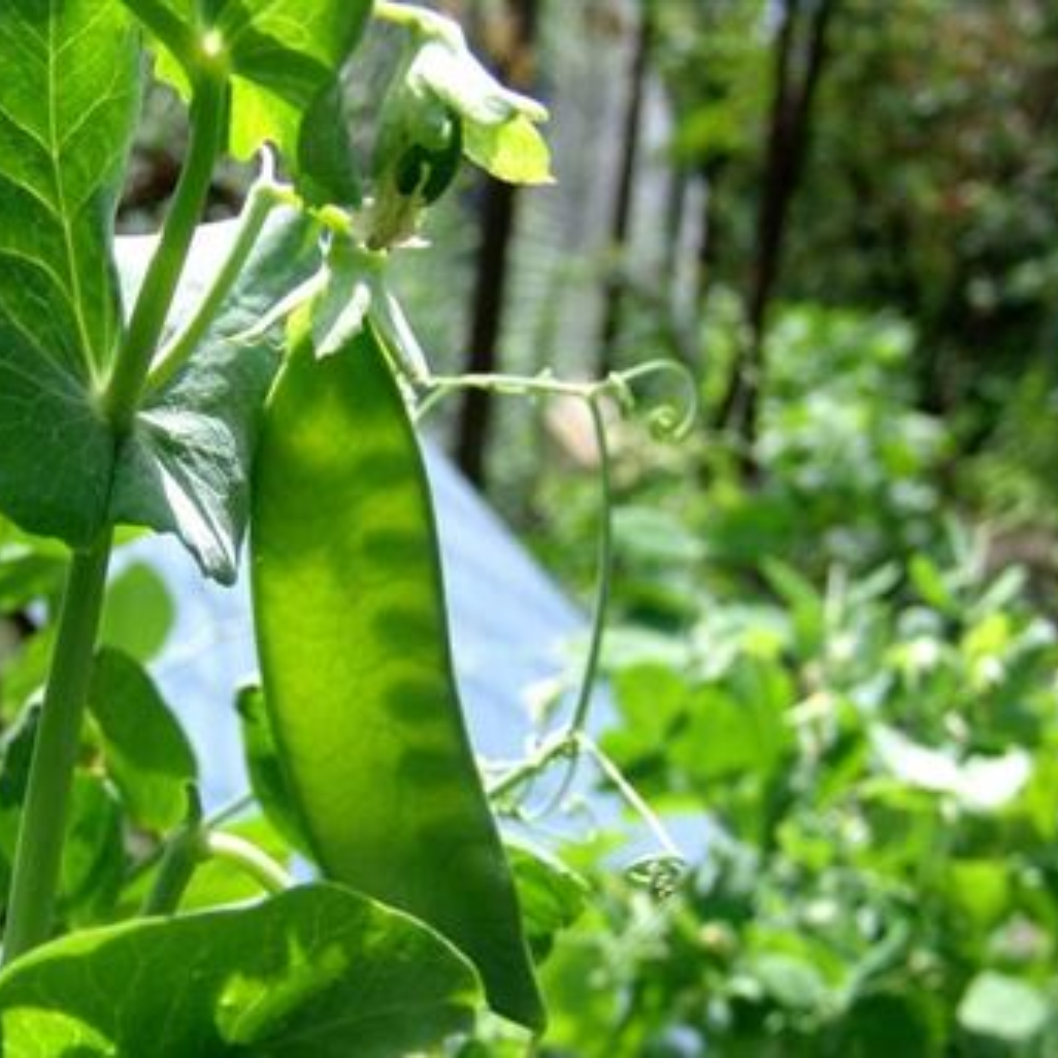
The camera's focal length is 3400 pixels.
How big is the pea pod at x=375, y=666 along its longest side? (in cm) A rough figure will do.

8 cm

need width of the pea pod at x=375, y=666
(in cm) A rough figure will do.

2 cm

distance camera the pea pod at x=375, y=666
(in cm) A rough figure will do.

38 cm

